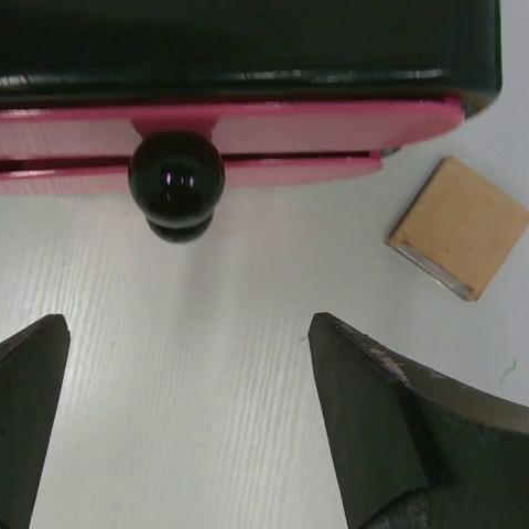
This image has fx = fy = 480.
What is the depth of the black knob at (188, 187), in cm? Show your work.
Physical size ≈ 2.8 cm
Endpoints: (130, 187), (223, 187)
Size in the image = 223 - 130 = 93 px
Distance from the camera = focal length × physical size / size in the image = 480 × 2.8 / 93 = 14.5 cm
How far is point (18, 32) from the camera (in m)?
0.12
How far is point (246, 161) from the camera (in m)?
0.18
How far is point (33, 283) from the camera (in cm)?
29.8
